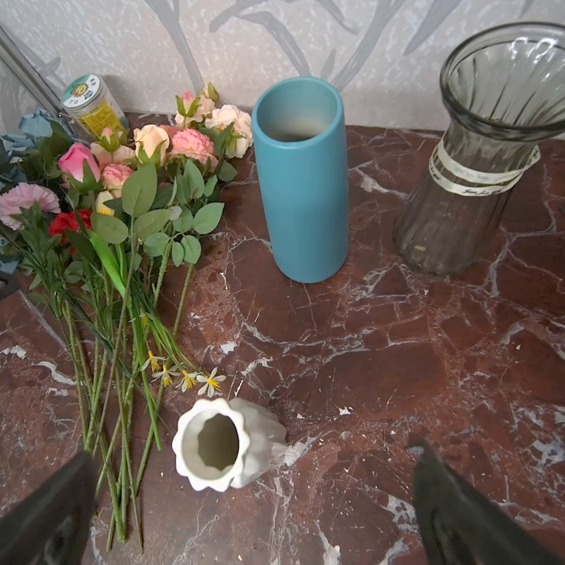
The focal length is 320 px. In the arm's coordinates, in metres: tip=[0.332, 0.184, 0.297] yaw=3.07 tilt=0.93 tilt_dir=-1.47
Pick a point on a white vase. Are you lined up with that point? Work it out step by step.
White vase: pixel (211, 428)
Where the gripper would land if it went straight down: (314, 452)
Error right in the image ≈ -0.065 m
Error up in the image ≈ 0.015 m
Image right, in the arm's axes = (cos(yaw), sin(yaw)) = (cos(3.07), sin(3.07)) = (-0.997, 0.072)
Image up, in the arm's axes = (-sin(yaw), cos(yaw)) = (-0.072, -0.997)
Move = error right × image right + error up × image up = -0.065 × (-0.997, 0.072) + 0.015 × (-0.072, -0.997) = (0.064, -0.020) m
Target = tip + move = (0.332, 0.184) + (0.064, -0.020) = (0.396, 0.164) m
Distance to move = √(0.064² + (-0.020)²) = 0.067 m
Lined up (within 0.02 m)? 0.067 ≥ 0.02, so no
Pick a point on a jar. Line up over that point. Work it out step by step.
Jar: pixel (528, 77)
Where the gripper would land if it went straight down: (314, 452)
Error right in the image ≈ 0.191 m
Error up in the image ≈ 0.242 m
Image right, in the arm's axes = (cos(yaw), sin(yaw)) = (cos(3.07), sin(3.07)) = (-0.997, 0.072)
Image up, in the arm's axes = (-sin(yaw), cos(yaw)) = (-0.072, -0.997)
Move = error right × image right + error up × image up = 0.191 × (-0.997, 0.072) + 0.242 × (-0.072, -0.997) = (-0.208, -0.228) m
Target = tip + move = (0.332, 0.184) + (-0.208, -0.228) = (0.124, -0.044) m
Distance to move = √((-0.208)² + (-0.228)²) = 0.309 m
Already lined up (within 0.02 m)? 0.309 ≥ 0.02, so no
